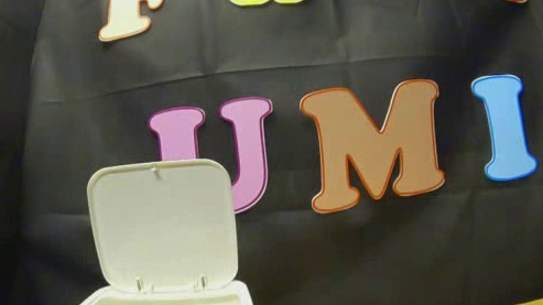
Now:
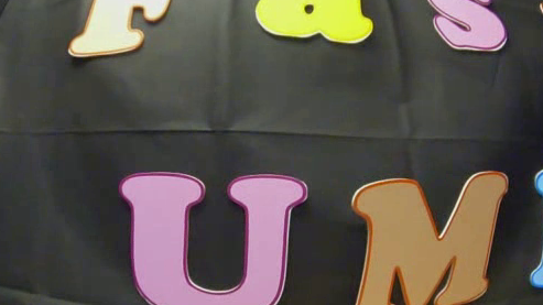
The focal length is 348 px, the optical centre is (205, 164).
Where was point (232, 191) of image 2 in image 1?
[223, 112]
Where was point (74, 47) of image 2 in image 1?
[102, 35]
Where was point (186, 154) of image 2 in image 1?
[189, 94]
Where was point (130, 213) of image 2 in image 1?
[157, 139]
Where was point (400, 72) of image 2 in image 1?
[336, 16]
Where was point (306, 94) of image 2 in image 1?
[266, 43]
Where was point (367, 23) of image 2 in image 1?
out of view
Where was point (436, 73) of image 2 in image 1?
[366, 13]
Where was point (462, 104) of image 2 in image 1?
[387, 34]
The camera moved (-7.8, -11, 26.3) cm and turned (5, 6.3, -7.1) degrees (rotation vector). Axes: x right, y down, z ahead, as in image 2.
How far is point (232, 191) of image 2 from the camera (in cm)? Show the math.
Same point in image 1: (223, 112)
Lens distortion: too large to triangulate
Estimated depth ≈ 55.8 cm
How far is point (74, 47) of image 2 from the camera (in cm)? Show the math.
Same point in image 1: (102, 35)
Lens distortion: too large to triangulate
Estimated depth ≈ 66.7 cm
